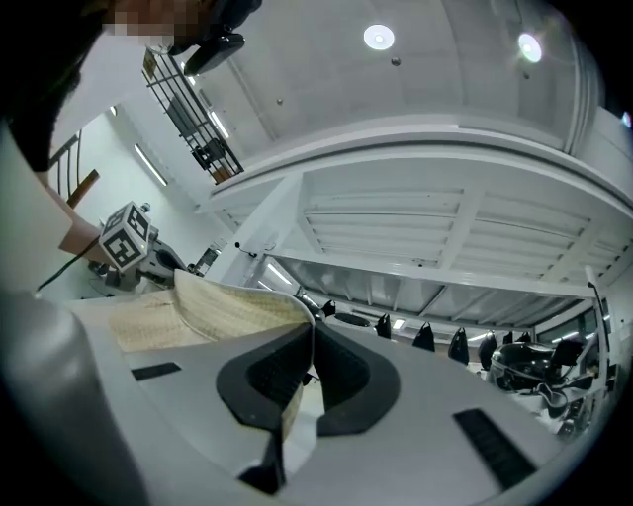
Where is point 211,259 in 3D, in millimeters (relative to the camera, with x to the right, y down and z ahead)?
(-3308, 280, 4076)

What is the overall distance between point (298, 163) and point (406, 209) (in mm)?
1269

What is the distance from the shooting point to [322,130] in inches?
124.43

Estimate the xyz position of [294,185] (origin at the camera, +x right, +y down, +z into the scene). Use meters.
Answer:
(-0.194, -0.542, 1.175)

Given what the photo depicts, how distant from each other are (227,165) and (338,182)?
3222 mm

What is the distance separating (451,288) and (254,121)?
6034 millimetres

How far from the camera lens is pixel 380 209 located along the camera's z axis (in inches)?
61.58

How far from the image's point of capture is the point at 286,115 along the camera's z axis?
3327 millimetres

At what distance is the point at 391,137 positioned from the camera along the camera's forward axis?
3.150 feet

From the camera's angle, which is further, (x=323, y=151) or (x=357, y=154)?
(x=323, y=151)

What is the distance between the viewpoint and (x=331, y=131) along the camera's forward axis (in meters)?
2.964

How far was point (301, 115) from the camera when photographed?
3.195m

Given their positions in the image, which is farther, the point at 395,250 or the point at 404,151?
the point at 395,250

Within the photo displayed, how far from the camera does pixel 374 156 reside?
3.205 ft

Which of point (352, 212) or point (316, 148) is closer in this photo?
point (316, 148)

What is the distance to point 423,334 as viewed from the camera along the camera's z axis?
788 mm

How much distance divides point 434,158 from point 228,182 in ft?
9.056
